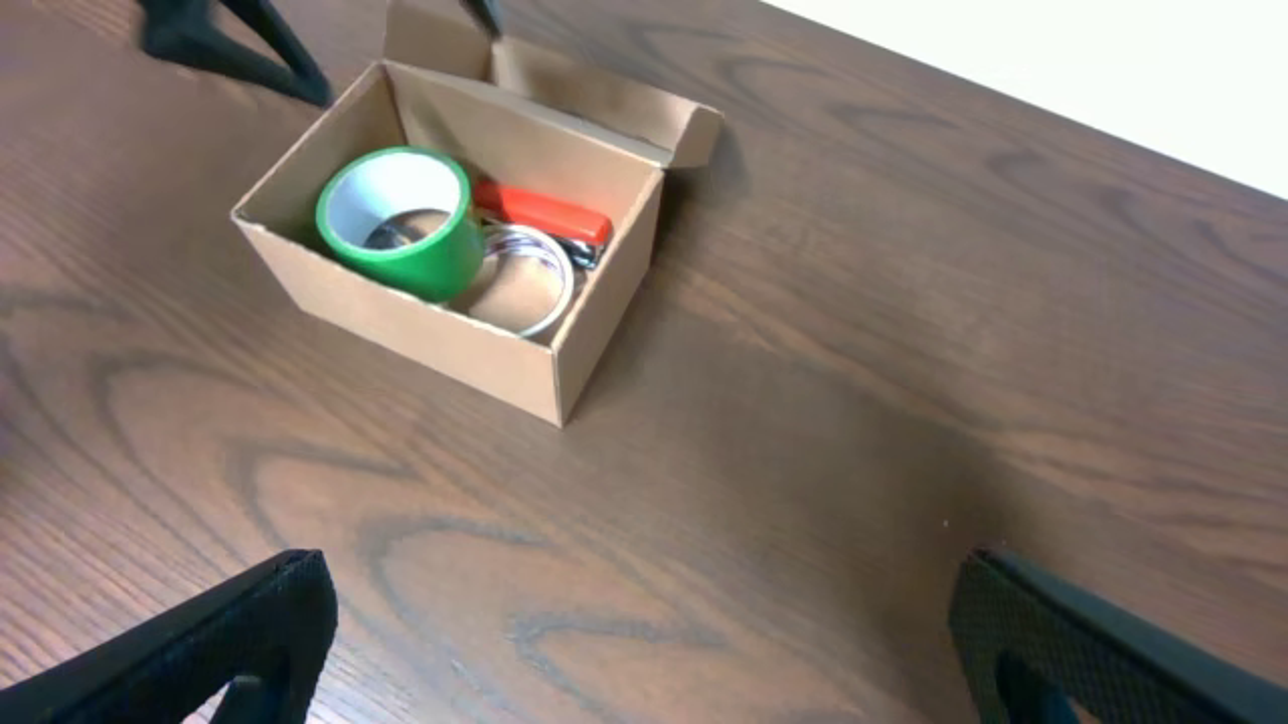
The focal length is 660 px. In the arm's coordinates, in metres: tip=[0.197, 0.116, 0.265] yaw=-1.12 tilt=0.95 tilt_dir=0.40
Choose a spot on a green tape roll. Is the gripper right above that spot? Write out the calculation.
Green tape roll: pixel (405, 179)
Where the gripper would land: (605, 691)
Gap right in the image ≈ -0.132 m
Gap up in the image ≈ 0.277 m
Image right, in the arm's axes = (cos(yaw), sin(yaw)) = (cos(-1.12), sin(-1.12)) = (0.436, -0.900)
Image up, in the arm's axes = (-sin(yaw), cos(yaw)) = (0.900, 0.436)
Move = gap right · image right + gap up · image up = -0.132 · (0.436, -0.900) + 0.277 · (0.900, 0.436) = (0.192, 0.240) m
Goal = tip + move = (0.197, 0.116) + (0.192, 0.240) = (0.389, 0.356) m
Distance to move = √(0.192² + 0.240²) = 0.307 m
Lined up (within 0.02 m)? 0.307 ≥ 0.02, so no
